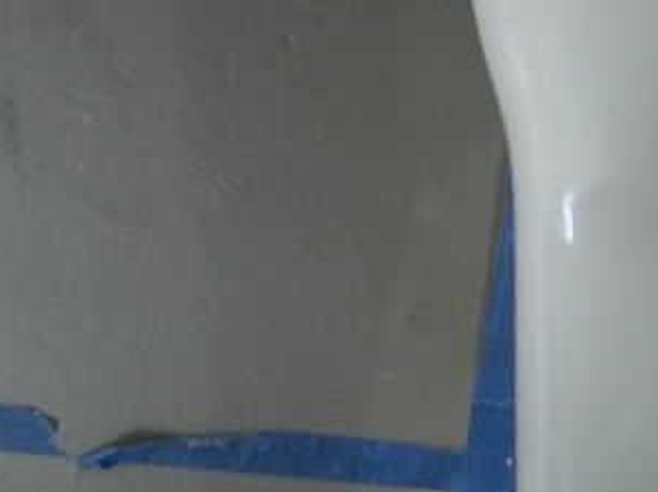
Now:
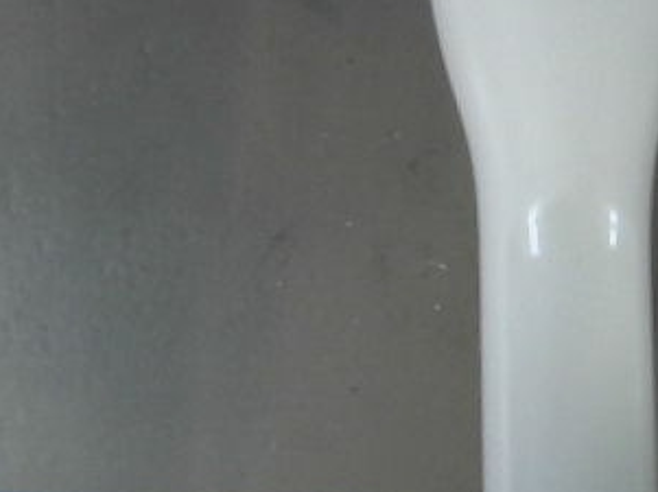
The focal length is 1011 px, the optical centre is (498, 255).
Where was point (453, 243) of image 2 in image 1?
[97, 87]
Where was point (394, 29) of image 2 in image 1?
out of view
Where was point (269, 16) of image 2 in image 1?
out of view
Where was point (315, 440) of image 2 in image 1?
out of view
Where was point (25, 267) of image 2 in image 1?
out of view
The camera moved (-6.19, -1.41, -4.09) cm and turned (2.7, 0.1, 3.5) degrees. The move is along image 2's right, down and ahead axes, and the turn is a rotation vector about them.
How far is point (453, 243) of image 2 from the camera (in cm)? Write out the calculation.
Match in image 1: (97, 87)
Lens distortion: small
Without the rotation = (97, 87) rotated by (-2.7, -0.1, -3.5) degrees = (89, 160)
Parallax in x = 89 - 453 = -364 px
Pixels from centre = 89 - 498 = -409 px
Depth = (focal length * move right - pixels from centre * move ahead) / parallax = (1011 * (-6.19) - (-409) * (-4.09)) / (-364) = (-6258.09 - 1672.81) / (-364) = -7930.9 / (-364) = 21.8 cm
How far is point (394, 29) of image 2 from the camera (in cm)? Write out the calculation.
Match in image 1: out of view, so can't triangulate
Depth by eye ~ 20.7 cm
